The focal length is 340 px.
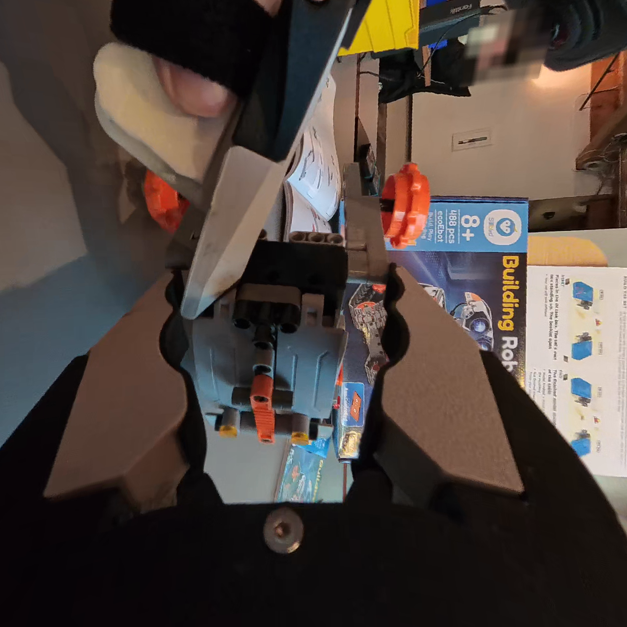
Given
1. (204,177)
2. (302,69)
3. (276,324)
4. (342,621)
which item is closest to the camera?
(342,621)

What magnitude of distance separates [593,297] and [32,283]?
0.61m

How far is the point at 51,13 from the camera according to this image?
0.12m

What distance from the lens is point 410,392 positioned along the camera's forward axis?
8.0cm

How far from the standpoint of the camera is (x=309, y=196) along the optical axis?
0.35m

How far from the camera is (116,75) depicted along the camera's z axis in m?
0.08

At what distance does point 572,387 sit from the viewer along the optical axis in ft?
1.65

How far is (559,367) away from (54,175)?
1.945ft

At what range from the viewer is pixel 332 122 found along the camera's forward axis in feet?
1.39

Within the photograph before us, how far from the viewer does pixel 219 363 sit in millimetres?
133

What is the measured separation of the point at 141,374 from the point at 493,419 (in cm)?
7.9

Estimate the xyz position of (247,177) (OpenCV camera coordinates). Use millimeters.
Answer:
(-18, -37, 88)

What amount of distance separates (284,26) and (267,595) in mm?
106

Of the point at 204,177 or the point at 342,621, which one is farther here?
the point at 204,177

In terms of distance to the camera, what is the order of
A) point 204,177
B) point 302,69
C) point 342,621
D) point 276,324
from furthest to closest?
point 276,324, point 204,177, point 302,69, point 342,621

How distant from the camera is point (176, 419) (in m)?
0.07

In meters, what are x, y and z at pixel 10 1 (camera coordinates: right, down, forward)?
(-0.106, -0.109, 0.104)

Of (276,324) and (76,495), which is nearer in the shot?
(76,495)

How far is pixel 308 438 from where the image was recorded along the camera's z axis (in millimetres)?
149

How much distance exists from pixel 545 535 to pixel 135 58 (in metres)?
0.14

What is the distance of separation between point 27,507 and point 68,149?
133 millimetres

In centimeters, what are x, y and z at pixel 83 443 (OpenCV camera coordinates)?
(-4.5, 2.5, 6.4)
